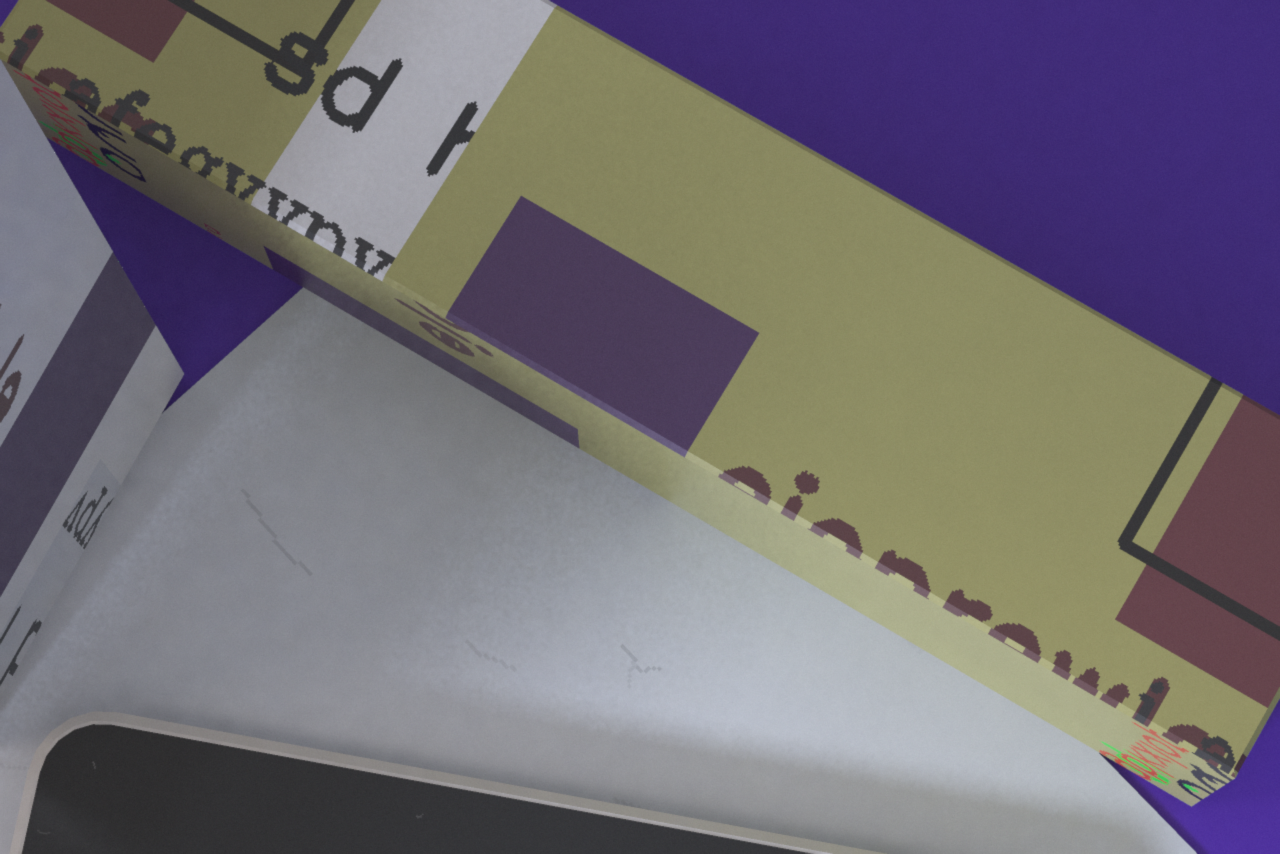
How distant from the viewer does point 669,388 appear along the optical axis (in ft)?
1.440

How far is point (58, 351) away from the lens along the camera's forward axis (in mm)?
410

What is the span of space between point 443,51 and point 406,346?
1.91 inches

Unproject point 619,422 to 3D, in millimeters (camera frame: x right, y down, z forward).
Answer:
(-3, -1, 441)

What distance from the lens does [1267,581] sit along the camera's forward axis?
1.421ft

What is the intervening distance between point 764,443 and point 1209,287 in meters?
0.082

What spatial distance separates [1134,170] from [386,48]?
11.3 cm

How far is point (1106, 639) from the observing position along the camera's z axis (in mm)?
431

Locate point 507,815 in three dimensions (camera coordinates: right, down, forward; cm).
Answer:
(-1.8, 5.4, 45.4)

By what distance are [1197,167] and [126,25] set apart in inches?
6.16

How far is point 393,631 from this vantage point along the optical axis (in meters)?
0.468

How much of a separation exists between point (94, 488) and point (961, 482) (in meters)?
0.121

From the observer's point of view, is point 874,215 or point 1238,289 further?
point 1238,289

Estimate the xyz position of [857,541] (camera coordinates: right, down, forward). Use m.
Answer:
(0.029, 0.015, 0.434)

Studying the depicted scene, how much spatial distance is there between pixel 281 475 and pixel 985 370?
0.104 meters

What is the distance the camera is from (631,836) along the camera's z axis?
0.454 m

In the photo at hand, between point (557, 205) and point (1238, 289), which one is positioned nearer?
point (557, 205)

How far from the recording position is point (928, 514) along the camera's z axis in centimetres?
43.5

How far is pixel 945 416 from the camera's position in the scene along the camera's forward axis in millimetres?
438

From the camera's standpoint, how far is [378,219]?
44.4cm
